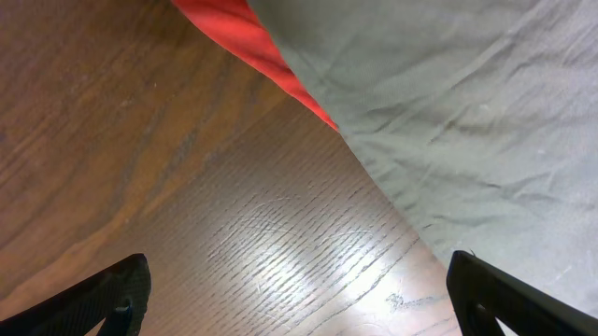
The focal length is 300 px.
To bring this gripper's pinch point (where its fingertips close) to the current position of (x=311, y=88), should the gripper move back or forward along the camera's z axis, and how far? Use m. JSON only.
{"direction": "forward", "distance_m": 0.098}

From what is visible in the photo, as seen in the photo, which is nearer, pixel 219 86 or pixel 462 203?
pixel 219 86

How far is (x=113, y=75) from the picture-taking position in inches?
7.60

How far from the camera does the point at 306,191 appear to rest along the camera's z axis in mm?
222

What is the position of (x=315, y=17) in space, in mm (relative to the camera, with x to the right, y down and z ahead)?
(11, -88, 178)

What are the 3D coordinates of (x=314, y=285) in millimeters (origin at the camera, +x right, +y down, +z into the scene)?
(14, 95, 241)

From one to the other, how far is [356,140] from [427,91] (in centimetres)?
5.5

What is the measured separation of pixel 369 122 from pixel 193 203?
0.445 ft

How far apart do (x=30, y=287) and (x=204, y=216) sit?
143mm

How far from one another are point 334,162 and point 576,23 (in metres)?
0.170

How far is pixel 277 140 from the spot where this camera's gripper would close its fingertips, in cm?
12.8

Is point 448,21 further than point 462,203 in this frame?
No

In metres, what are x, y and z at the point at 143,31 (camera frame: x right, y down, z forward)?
(-0.096, -0.085, 0.188)

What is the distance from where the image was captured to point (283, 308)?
245 millimetres

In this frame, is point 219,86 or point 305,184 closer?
point 219,86

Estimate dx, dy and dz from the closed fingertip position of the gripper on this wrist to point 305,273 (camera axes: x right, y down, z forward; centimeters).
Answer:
(0.7, 5.0, 14.4)

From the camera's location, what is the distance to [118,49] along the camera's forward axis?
190 mm

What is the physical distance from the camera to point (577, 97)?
0.200 metres

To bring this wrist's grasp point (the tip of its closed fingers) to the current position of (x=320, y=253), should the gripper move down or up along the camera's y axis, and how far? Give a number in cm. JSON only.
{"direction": "down", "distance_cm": 3.2}

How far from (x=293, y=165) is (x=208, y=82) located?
8.0 centimetres

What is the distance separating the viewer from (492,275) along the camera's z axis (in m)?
0.077

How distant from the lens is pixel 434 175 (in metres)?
0.216

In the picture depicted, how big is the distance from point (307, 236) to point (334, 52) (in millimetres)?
132

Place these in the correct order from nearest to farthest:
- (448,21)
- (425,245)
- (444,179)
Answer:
(448,21) → (444,179) → (425,245)

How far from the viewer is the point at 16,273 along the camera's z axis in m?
0.222

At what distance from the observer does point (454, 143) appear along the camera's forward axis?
0.679 feet

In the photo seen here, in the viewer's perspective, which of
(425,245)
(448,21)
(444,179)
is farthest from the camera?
(425,245)
